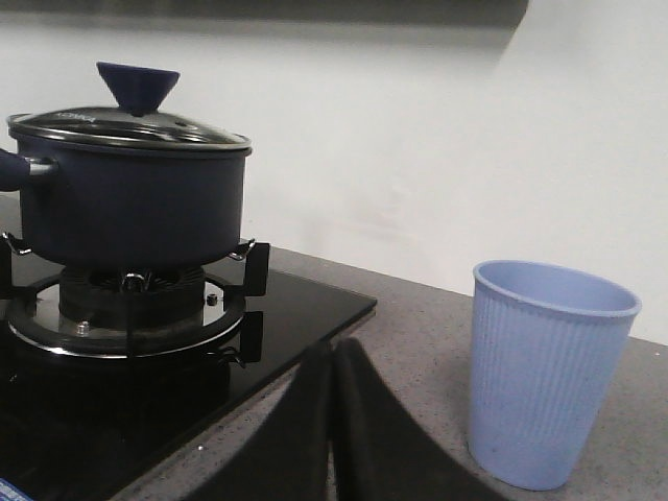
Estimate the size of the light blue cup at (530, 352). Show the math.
Physical size ≈ 12.3 cm
Opposite edges: (484, 468), (565, 268)
Apparent size = sqrt((565 - 484)^2 + (468 - 268)^2) = 216 px
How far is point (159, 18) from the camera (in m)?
0.711
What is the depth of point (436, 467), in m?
0.062
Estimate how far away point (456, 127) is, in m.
0.555
